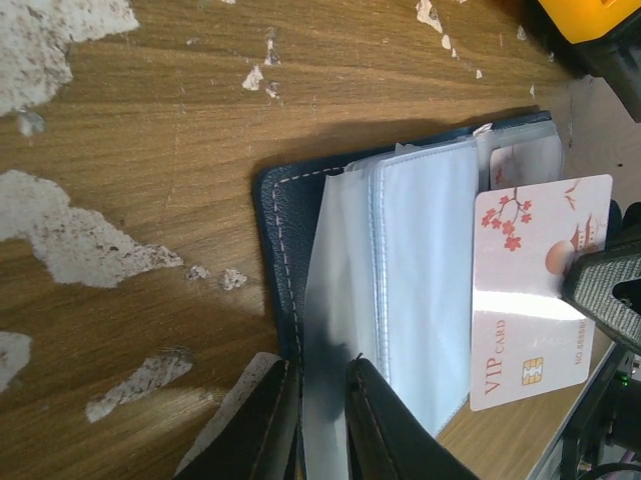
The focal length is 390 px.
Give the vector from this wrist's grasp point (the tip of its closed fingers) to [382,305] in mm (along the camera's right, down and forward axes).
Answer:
(15, -19, 0)

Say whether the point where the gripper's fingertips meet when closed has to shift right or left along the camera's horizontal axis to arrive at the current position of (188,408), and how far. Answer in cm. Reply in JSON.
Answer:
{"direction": "left", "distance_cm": 2.8}

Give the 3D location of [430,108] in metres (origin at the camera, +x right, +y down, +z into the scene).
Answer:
(0.035, -0.042, 0.122)

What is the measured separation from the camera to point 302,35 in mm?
86

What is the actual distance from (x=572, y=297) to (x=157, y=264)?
139 millimetres

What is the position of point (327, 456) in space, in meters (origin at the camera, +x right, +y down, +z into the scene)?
(0.001, 0.035, 0.064)

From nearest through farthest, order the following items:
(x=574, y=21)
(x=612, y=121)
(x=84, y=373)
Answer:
(x=84, y=373), (x=574, y=21), (x=612, y=121)

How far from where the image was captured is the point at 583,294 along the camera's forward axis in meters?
0.139

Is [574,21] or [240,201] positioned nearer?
[240,201]

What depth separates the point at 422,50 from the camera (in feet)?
0.377

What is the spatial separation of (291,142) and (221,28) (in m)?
0.026

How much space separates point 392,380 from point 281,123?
2.76 inches

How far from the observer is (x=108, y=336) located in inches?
2.68

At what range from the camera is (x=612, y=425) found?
34.3 cm

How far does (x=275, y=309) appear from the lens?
0.299 feet

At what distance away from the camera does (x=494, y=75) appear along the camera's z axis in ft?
0.481

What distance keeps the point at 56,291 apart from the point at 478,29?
0.478 feet

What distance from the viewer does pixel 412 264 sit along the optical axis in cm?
10.3

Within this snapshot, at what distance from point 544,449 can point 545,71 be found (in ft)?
0.821

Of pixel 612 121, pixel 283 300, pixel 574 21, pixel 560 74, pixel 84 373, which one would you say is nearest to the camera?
pixel 84 373

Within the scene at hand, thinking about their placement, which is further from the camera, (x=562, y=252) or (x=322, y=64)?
(x=562, y=252)

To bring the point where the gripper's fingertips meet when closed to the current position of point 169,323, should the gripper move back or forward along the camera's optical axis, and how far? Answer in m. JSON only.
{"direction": "back", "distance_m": 0.020}

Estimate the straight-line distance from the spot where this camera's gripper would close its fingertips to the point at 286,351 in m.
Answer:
0.013

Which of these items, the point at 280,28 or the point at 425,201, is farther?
the point at 425,201

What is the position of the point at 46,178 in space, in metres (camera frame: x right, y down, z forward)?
(-0.041, -0.010, 0.059)

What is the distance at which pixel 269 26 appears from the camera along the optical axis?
0.263ft
